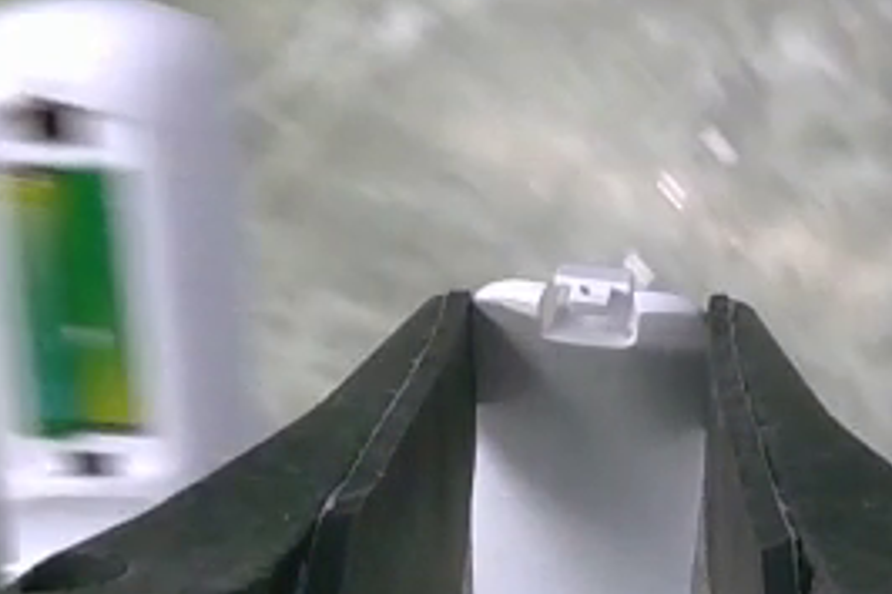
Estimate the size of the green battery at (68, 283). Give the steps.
Physical size ≈ 4.6 cm
Opposite edges: (53, 169), (88, 435)
Size in pixels = √((88 − 53)² + (435 − 169)²) = 268 px
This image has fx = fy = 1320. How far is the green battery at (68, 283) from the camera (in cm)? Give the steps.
Depth = focal length × physical size / size in pixels = 1320 × 4.6 / 268 = 22.7 cm
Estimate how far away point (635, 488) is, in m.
0.156
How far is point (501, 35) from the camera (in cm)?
43.9
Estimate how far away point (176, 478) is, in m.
0.224
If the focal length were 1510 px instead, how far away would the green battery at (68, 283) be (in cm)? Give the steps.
Depth = focal length × physical size / size in pixels = 1510 × 4.6 / 268 = 25.9 cm
